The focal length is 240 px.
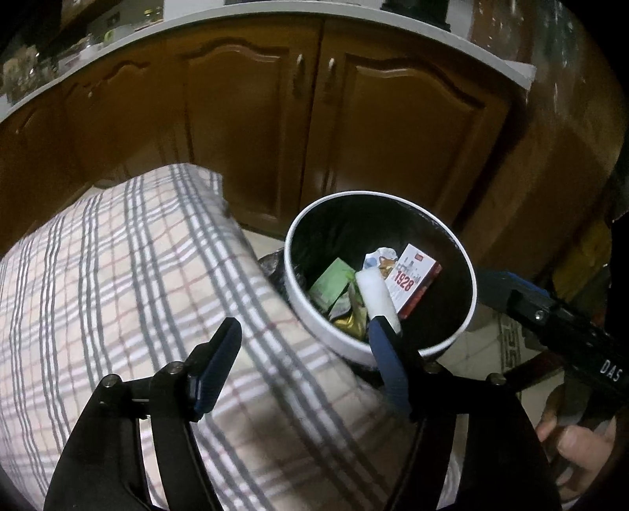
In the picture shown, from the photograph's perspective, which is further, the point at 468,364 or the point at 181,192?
the point at 468,364

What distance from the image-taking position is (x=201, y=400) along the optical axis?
0.064 m

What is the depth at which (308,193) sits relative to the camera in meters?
0.700

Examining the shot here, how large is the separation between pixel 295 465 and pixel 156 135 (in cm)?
94.9

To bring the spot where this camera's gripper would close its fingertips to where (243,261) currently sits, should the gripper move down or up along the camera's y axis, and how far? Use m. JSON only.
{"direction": "up", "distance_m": 0.032}

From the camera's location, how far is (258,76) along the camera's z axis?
1.510 feet

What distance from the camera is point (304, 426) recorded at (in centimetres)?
13.9

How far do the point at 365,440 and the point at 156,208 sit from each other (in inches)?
12.82

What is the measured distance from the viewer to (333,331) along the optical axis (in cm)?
16.9

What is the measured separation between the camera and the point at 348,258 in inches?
13.25

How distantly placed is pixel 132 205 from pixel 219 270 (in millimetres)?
181

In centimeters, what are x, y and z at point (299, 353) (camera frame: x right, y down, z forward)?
(-0.3, 7.2, 17.5)

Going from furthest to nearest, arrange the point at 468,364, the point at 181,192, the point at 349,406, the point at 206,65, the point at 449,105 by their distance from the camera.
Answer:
the point at 468,364
the point at 206,65
the point at 449,105
the point at 181,192
the point at 349,406

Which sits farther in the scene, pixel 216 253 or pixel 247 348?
pixel 216 253

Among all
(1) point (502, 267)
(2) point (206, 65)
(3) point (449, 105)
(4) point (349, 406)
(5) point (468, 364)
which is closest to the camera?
(4) point (349, 406)

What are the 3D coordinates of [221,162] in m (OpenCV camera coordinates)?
(-0.259, -0.306, 0.697)

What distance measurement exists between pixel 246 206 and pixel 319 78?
50.2 cm

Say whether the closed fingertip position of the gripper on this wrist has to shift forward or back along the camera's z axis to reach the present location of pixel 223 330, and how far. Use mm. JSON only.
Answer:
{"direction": "back", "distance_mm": 33}

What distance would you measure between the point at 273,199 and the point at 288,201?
4.9 cm

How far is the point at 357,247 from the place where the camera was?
12.97 inches

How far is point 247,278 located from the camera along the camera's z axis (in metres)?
0.209

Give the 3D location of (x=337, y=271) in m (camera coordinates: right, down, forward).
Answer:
(0.044, 0.017, 0.310)

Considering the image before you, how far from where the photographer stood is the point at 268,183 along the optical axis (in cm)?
71.4

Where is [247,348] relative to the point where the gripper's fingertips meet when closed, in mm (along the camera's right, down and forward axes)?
(-44, 36, 49)

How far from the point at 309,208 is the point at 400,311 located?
16.0 cm

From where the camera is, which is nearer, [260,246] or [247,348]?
[247,348]

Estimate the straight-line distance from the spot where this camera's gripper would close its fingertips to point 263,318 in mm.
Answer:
69
